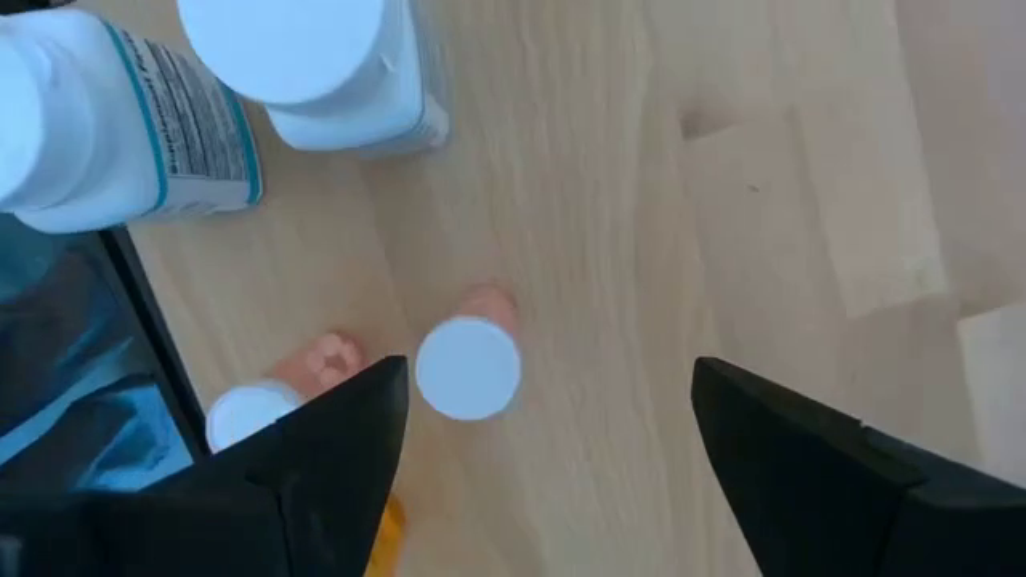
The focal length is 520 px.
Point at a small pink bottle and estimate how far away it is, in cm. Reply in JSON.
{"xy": [467, 367], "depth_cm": 13.0}
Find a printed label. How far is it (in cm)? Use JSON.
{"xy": [153, 137], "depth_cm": 12.8}
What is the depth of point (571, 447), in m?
0.200
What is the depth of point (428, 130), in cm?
14.4
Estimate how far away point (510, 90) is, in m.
0.177
